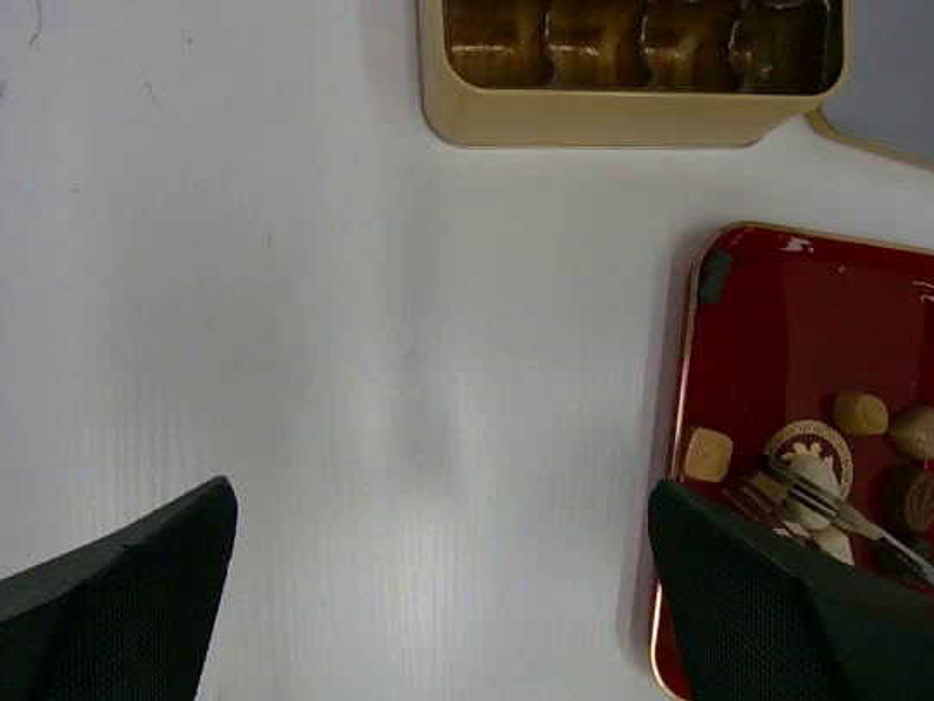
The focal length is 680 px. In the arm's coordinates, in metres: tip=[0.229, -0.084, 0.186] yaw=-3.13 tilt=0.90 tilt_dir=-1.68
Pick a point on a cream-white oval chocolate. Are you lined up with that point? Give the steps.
Cream-white oval chocolate: pixel (812, 469)
Spot straight below the gripper: (389, 460)
Error right in the picture ~ 0.214 m
Error up in the picture ~ -0.006 m
Picture right, in the arm's axes = (cos(yaw), sin(yaw)) = (cos(-3.13), sin(-3.13)) = (-1.000, -0.012)
Picture up, in the arm's axes = (-sin(yaw), cos(yaw)) = (0.012, -1.000)
Move = error right * picture right + error up * picture up = 0.214 * (-1.000, -0.012) + (-0.006) * (0.012, -1.000) = (-0.214, 0.003) m
Target = tip + move = (0.229, -0.084) + (-0.214, 0.003) = (0.015, -0.081) m
Distance to move = sqrt((-0.214)**2 + 0.003**2) = 0.214 m
Lined up (within 0.02 m)? 0.214 >= 0.02, so no
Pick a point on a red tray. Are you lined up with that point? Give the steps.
Red tray: pixel (817, 317)
Spot straight below the gripper: (389, 460)
Error right in the picture ~ 0.223 m
Error up in the picture ~ 0.072 m
Picture right, in the arm's axes = (cos(yaw), sin(yaw)) = (cos(-3.13), sin(-3.13)) = (-1.000, -0.012)
Picture up, in the arm's axes = (-sin(yaw), cos(yaw)) = (0.012, -1.000)
Move = error right * picture right + error up * picture up = 0.223 * (-1.000, -0.012) + 0.072 * (0.012, -1.000) = (-0.222, -0.075) m
Target = tip + move = (0.229, -0.084) + (-0.222, -0.075) = (0.007, -0.159) m
Distance to move = sqrt((-0.222)**2 + (-0.075)**2) = 0.234 m
Lined up (within 0.02 m)? 0.234 >= 0.02, so no
